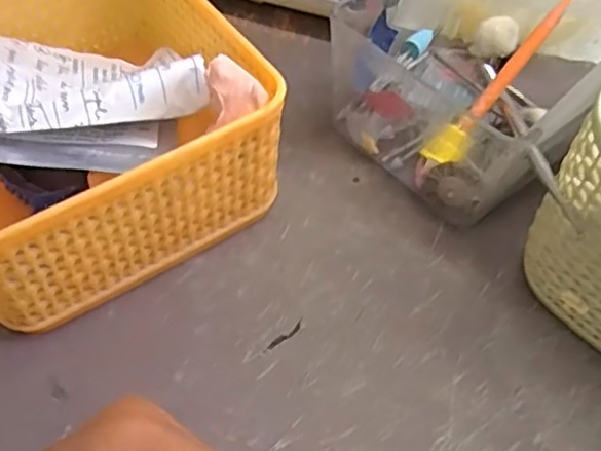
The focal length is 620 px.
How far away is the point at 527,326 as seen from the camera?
0.250 meters

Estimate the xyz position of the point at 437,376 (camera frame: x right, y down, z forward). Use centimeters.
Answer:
(5.0, 5.7, 23.4)

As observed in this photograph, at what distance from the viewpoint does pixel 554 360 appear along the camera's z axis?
242 mm

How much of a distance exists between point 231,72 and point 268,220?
7.5 centimetres

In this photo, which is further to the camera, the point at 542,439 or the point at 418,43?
the point at 418,43

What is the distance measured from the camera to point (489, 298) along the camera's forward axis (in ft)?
0.842

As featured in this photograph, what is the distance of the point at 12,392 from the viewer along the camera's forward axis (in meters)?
0.216

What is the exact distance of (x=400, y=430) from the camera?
0.220 meters

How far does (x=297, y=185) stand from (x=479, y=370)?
4.32 inches

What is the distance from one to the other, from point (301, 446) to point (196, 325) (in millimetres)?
62

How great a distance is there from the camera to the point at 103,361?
0.226 meters

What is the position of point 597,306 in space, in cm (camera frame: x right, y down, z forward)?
(10.1, 2.9, 22.5)

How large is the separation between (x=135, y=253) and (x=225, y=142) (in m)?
0.055

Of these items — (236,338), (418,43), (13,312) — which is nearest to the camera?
(13,312)

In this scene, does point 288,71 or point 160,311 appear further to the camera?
point 288,71

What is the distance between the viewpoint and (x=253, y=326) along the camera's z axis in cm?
23.9

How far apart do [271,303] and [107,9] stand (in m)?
0.166

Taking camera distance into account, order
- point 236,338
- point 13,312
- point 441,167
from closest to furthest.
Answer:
point 13,312
point 236,338
point 441,167

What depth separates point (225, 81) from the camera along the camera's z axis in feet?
0.711

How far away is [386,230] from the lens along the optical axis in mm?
272

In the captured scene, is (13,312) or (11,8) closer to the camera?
(13,312)

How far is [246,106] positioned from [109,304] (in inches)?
3.72

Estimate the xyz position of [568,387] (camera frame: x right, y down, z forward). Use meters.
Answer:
(0.097, 0.060, 0.236)
